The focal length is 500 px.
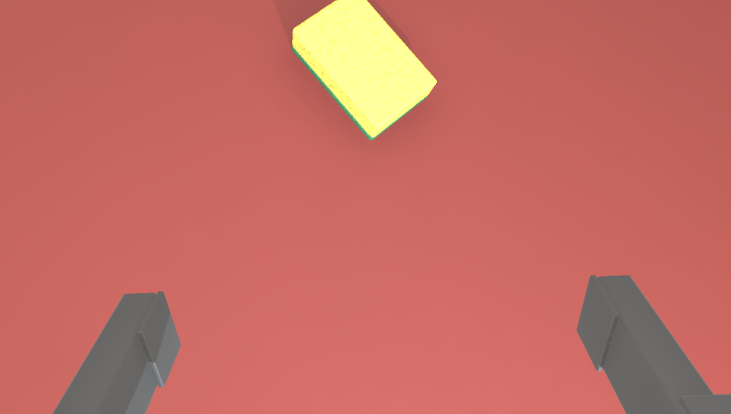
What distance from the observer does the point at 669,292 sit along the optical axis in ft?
1.20

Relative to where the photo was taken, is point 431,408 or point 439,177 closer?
point 431,408

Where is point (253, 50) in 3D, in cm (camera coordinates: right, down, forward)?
(-7.8, -10.9, 35.2)

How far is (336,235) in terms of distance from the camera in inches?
13.17

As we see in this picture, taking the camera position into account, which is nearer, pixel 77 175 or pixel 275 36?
pixel 77 175

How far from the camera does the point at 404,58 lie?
34.0 cm

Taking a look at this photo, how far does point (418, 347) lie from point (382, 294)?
0.137ft

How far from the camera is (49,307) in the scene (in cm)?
29.7

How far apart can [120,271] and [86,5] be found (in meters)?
0.18

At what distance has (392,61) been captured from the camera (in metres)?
0.34

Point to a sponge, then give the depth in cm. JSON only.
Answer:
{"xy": [361, 63], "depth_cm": 33.4}

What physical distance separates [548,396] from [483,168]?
0.16 meters

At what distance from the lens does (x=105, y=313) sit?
30.2 centimetres

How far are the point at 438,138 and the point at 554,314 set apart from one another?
0.15m

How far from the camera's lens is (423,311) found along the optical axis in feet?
1.09

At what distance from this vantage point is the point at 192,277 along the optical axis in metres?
0.31

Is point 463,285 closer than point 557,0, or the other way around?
point 463,285

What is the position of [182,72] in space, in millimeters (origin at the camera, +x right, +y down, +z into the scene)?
(-123, -91, 340)
